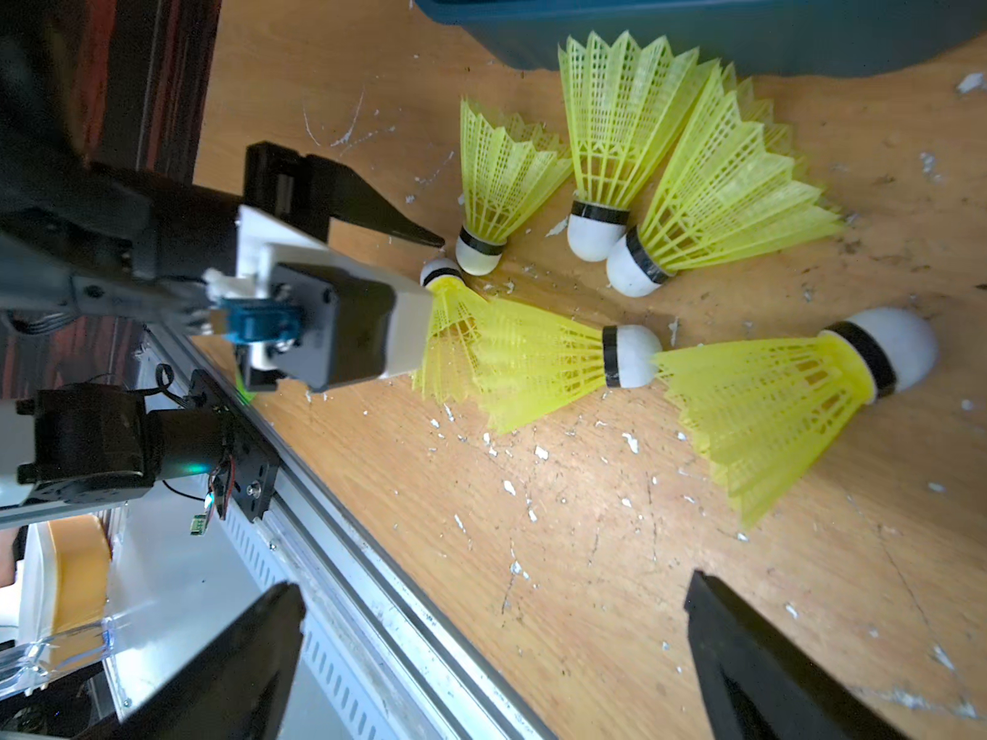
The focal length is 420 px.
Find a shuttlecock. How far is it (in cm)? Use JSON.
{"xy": [516, 165], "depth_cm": 18.9}
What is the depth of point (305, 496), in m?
0.356
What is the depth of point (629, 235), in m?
0.175
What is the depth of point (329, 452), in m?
0.336
